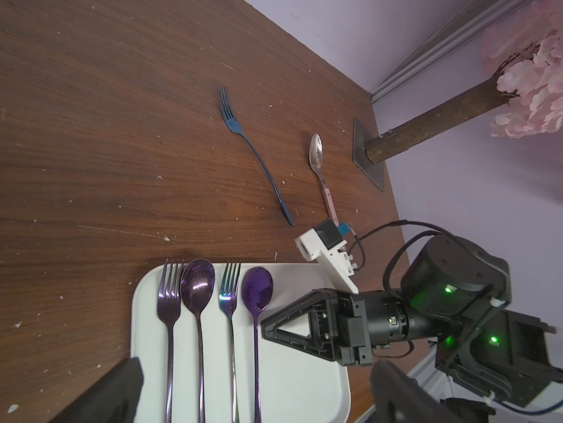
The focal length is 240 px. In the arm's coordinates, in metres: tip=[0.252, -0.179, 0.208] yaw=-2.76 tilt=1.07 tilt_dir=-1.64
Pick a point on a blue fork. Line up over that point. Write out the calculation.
Blue fork: pixel (230, 113)
Spot straight below the gripper: (134, 349)
Error right in the picture ≈ 0.078 m
Error up in the picture ≈ 0.326 m
Picture right, in the arm's axes = (cos(yaw), sin(yaw)) = (cos(-2.76), sin(-2.76)) = (-0.928, -0.372)
Picture up, in the arm's axes = (-sin(yaw), cos(yaw)) = (0.372, -0.928)
Move = error right * picture right + error up * picture up = 0.078 * (-0.928, -0.372) + 0.326 * (0.372, -0.928) = (0.049, -0.332) m
Goal = tip + move = (0.252, -0.179) + (0.049, -0.332) = (0.301, -0.511) m
Length of the move = sqrt(0.049^2 + (-0.332)^2) = 0.336 m
Lined up already (within 0.02 m)? 0.336 >= 0.02, so no
